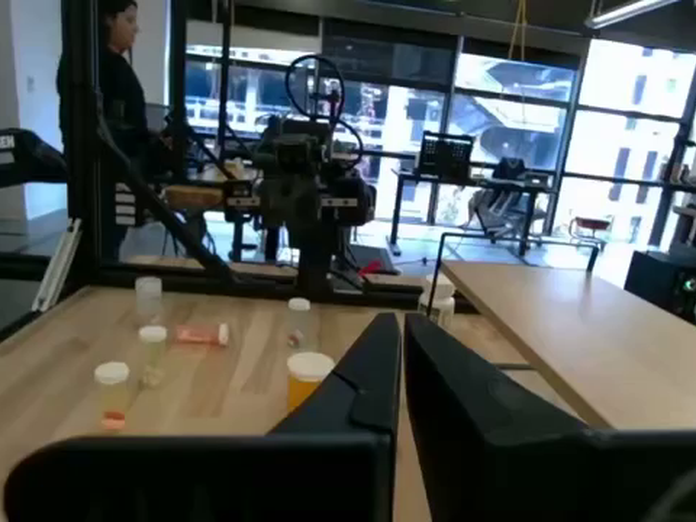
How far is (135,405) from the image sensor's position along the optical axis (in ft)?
1.51

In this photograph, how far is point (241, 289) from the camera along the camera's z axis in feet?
2.50

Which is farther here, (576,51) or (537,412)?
(576,51)

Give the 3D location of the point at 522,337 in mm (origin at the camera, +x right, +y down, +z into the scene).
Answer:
(133, 58, 353)

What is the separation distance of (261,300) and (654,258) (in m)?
3.32

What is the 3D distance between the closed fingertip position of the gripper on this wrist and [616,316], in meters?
0.39

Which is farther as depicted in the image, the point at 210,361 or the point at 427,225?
the point at 427,225

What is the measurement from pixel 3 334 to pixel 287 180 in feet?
1.25

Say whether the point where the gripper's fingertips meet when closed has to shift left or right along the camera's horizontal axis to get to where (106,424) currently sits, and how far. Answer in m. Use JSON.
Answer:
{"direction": "left", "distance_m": 0.226}

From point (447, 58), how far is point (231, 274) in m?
4.04

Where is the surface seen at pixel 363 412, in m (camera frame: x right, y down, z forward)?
(0.002, 0.020, 0.062)

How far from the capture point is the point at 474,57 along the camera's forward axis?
4.21 meters

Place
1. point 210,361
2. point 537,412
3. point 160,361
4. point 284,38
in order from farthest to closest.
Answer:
point 284,38 → point 210,361 → point 160,361 → point 537,412

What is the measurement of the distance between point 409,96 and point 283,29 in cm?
122.8

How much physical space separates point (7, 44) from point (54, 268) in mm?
3586

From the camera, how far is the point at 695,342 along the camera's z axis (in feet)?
1.23

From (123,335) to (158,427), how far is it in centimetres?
20.7

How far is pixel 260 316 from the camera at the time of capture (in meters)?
0.70

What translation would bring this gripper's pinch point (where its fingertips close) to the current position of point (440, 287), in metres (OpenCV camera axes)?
(0.111, 0.019, 0.526)

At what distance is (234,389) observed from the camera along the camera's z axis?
50.6cm

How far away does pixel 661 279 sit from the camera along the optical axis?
3.10 meters

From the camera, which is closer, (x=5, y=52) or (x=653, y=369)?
(x=653, y=369)

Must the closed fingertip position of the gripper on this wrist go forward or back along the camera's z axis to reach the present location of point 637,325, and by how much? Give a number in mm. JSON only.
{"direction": "forward", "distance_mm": 295}

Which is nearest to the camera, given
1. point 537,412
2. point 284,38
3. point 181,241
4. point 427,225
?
point 537,412

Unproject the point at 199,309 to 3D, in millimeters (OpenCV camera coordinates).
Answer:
(-219, 71, 704)

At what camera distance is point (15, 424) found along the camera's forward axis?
41.7cm

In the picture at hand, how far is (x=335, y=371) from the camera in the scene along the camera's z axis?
0.251 feet
